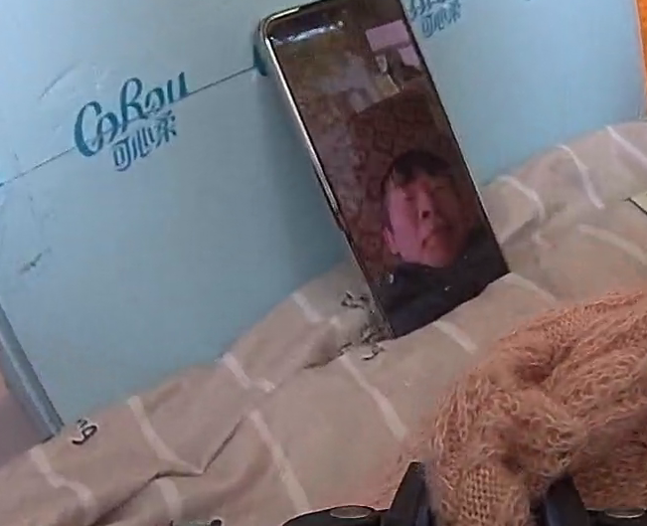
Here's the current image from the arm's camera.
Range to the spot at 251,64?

322 mm

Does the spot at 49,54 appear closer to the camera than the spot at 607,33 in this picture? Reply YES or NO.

YES

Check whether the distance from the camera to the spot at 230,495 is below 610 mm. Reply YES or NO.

YES

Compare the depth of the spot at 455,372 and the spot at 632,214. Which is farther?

The spot at 632,214

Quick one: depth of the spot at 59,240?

285 mm

